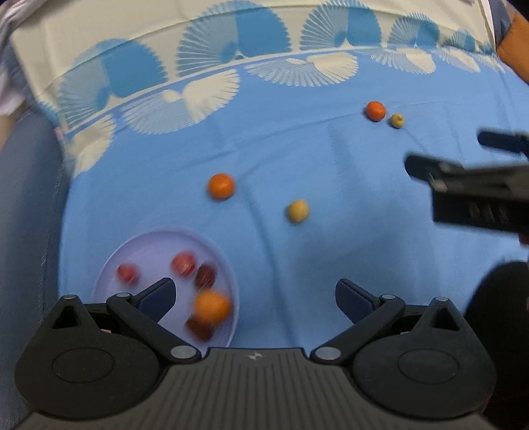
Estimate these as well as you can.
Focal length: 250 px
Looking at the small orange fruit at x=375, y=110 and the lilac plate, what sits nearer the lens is the lilac plate.
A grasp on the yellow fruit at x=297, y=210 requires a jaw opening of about 0.031m.
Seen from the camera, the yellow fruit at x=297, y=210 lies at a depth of 0.298m.
